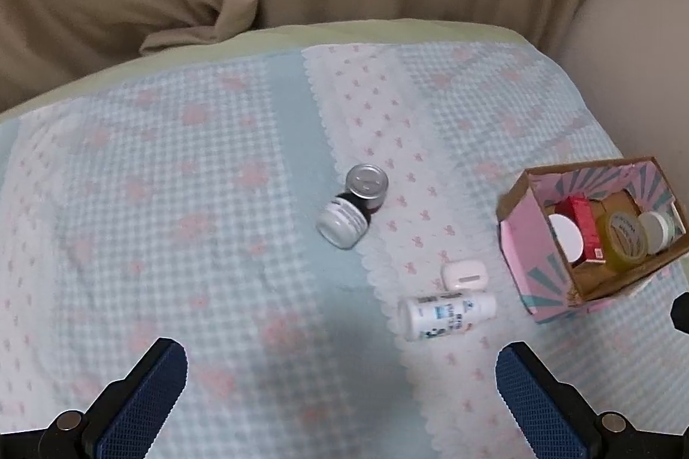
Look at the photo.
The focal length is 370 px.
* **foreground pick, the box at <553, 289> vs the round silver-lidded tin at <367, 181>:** The box.
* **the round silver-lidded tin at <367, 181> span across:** 5.7 cm.
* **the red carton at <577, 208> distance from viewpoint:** 44.6 cm.
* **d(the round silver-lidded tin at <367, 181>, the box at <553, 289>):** 26.1 cm.
